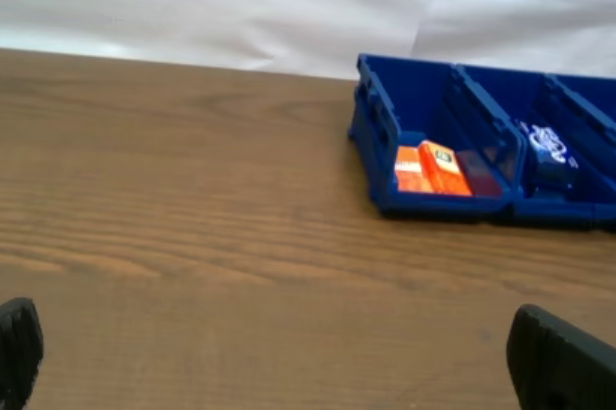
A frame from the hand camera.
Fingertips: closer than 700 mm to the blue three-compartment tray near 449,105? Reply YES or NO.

YES

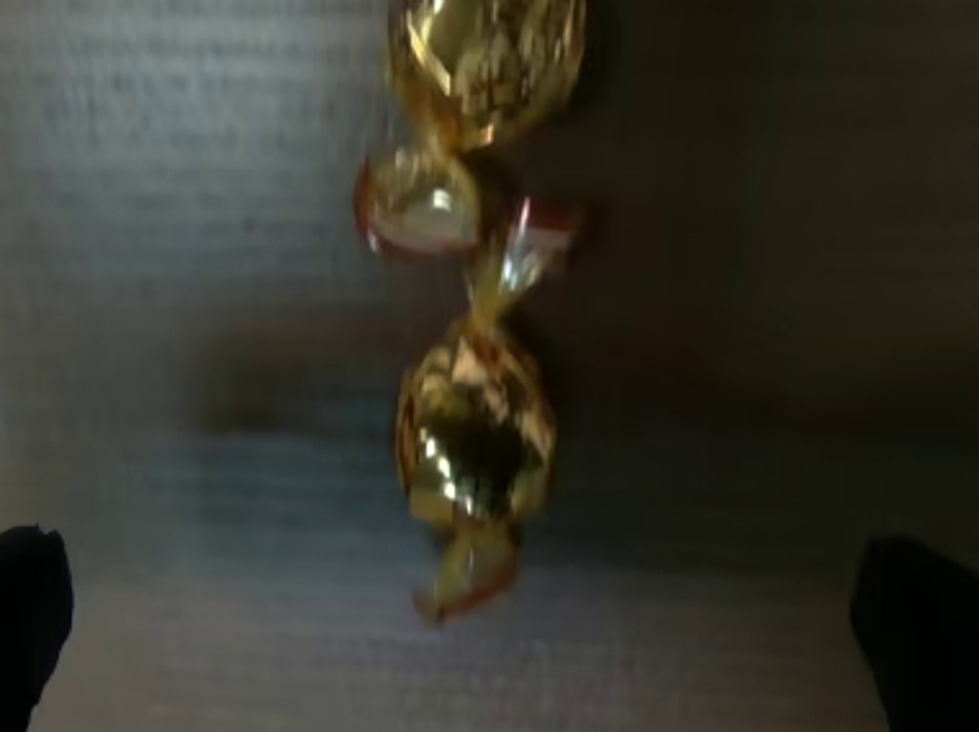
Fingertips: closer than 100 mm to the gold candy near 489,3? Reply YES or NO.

YES

